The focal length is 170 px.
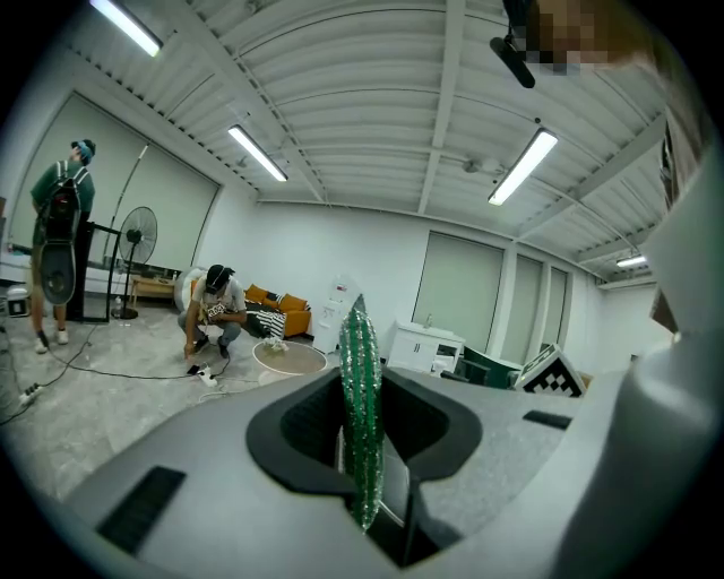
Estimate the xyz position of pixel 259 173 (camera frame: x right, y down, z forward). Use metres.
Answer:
(-1.991, -2.270, 2.767)

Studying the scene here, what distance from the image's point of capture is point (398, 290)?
9.668 feet

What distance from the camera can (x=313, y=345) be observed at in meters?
2.712

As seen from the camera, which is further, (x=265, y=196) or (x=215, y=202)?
(x=265, y=196)

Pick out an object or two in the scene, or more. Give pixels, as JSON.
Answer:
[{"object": "green scouring cloth", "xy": [363, 407]}]

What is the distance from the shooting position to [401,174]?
221.9 cm

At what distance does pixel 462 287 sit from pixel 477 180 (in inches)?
70.24

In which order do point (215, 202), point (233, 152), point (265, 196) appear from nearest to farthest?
point (233, 152) < point (215, 202) < point (265, 196)

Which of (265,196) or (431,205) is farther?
(265,196)

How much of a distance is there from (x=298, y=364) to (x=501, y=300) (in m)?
3.317

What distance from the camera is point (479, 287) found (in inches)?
107.89

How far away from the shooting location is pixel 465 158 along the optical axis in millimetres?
1458

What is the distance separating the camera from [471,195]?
2123mm

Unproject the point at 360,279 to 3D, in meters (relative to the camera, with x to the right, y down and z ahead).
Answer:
(0.023, -0.120, 3.071)

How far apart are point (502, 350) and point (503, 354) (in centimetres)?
9.6

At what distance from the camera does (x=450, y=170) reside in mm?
1812

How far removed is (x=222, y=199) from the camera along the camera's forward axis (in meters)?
2.744

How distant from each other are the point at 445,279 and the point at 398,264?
88.9 cm
